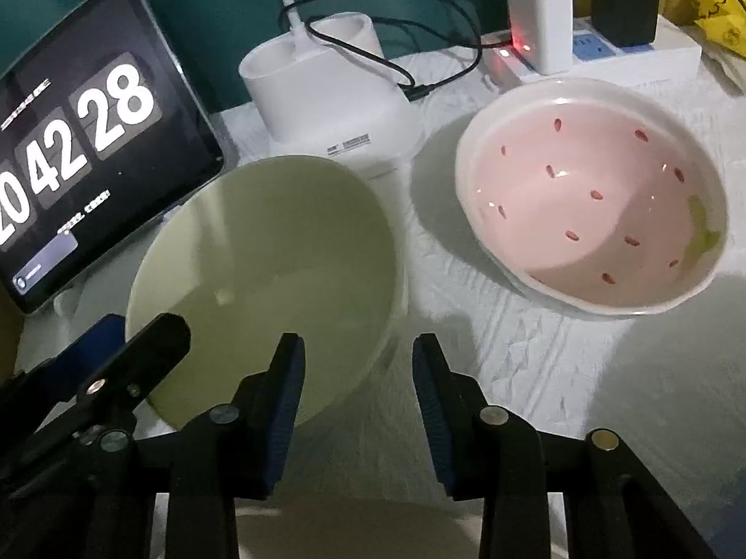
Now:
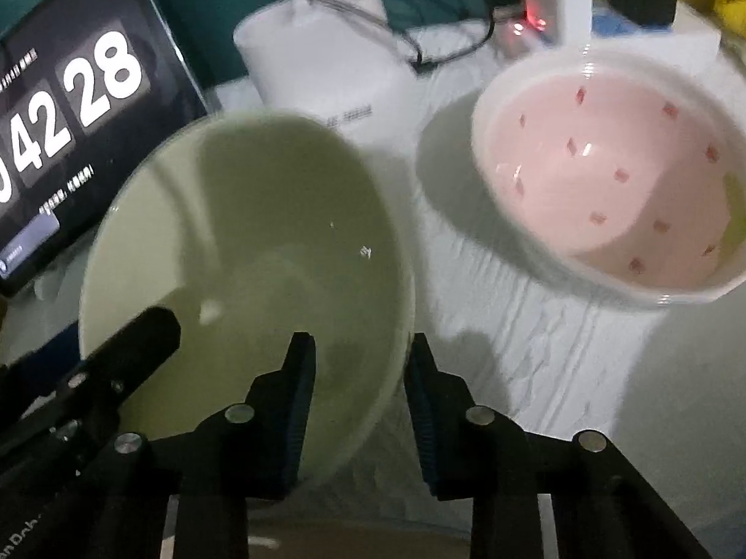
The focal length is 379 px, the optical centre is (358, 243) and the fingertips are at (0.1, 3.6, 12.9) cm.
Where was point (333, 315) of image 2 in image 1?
[332, 323]
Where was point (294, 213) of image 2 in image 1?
[299, 237]
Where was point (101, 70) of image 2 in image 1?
[114, 98]
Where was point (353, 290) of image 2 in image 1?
[351, 301]
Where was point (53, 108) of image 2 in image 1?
[69, 134]
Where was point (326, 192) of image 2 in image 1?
[327, 220]
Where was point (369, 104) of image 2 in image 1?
[367, 132]
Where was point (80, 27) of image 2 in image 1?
[92, 58]
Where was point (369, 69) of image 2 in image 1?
[366, 98]
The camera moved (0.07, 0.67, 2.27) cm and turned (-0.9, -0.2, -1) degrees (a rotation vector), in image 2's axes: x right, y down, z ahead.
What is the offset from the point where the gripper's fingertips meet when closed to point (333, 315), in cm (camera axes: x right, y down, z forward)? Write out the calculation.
Match in image 1: (332, 323)
Lens distortion: small
With the camera's turn undone = (332, 323) rotated by (0.9, 0.2, 1) degrees = (332, 316)
Disparity in x = 332 − 333 = -1 px, too small to triangulate
Depth by eye ≈ 14.2 cm
Right of the camera = (x − centre x) × depth / focal length = (333 − 358) × 14.2 / 379 = -0.9 cm
Down from the camera = (y − centre y) × depth / focal length = (315 − 243) × 14.2 / 379 = 2.7 cm
From the fingertips = (right, down, depth) − fingertips = (-0.9, 2.7, 14.2) − (0.1, 3.6, 12.9) = (-1.0, -0.9, 1.3) cm
Would the fingertips close on that exact spot? maybe
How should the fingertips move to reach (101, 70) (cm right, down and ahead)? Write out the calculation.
Match in image 1: (114, 98)
Lens distortion: too large to triangulate
Depth by eye ≈ 18.9 cm
Right of the camera ≈ -17.1 cm
Down from the camera ≈ -11.5 cm
From the fingertips = (right, down, depth) − fingertips = (-17.1, -11.5, 18.9) − (0.1, 3.6, 12.9) = (-17.2, -15.1, 6.0) cm
Would the fingertips close on that exact spot? no
